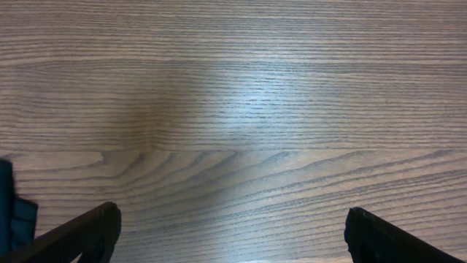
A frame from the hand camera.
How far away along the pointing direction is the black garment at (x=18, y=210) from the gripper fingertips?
9.4cm.
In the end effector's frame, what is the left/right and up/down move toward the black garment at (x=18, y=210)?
Left: 20.2cm, down: 9.1cm.
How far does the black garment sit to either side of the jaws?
Left: 20.2cm.
